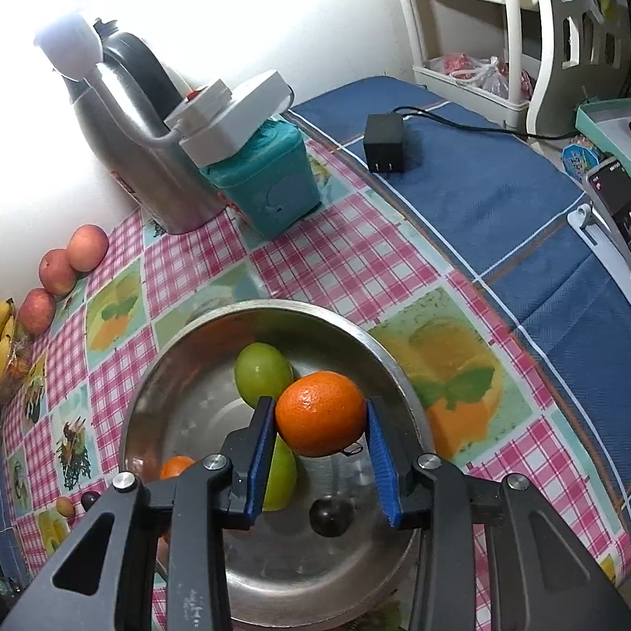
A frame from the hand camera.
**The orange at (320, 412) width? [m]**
0.034 m.

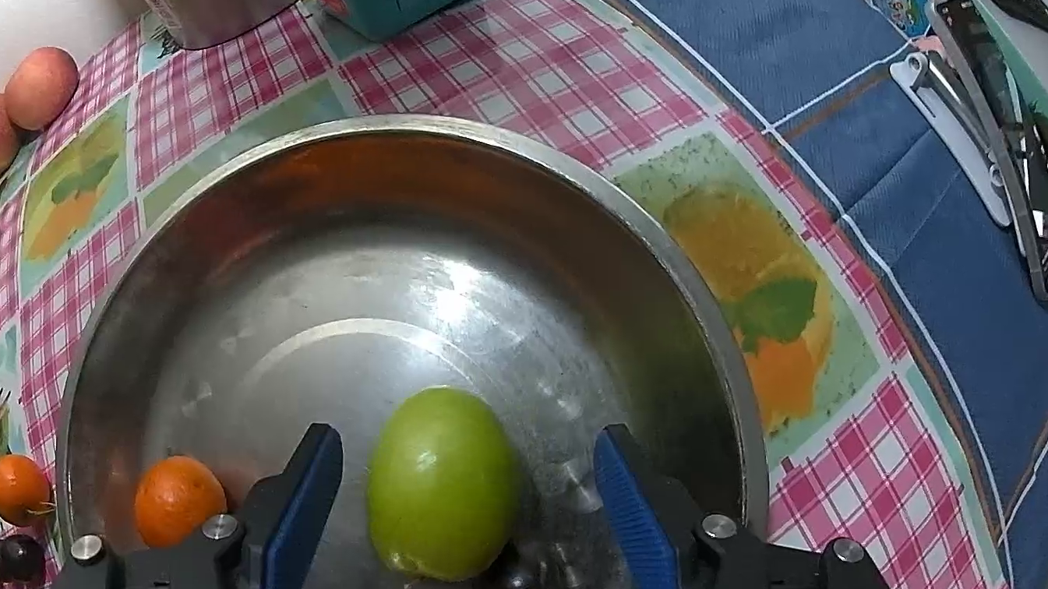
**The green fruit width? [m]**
0.038 m.

